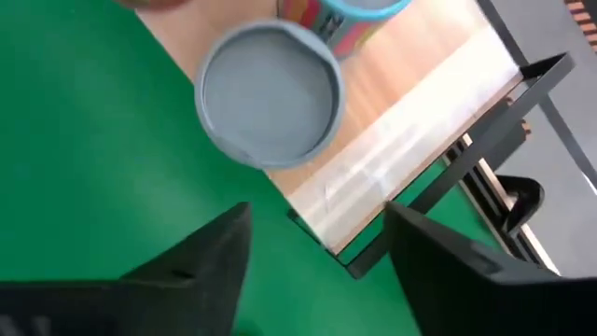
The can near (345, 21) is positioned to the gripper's right.
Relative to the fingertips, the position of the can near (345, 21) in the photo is higher.
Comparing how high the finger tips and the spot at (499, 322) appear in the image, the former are higher.
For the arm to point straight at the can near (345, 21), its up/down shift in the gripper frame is 7 centimetres up.
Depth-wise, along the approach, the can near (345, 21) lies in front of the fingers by 7 centimetres.
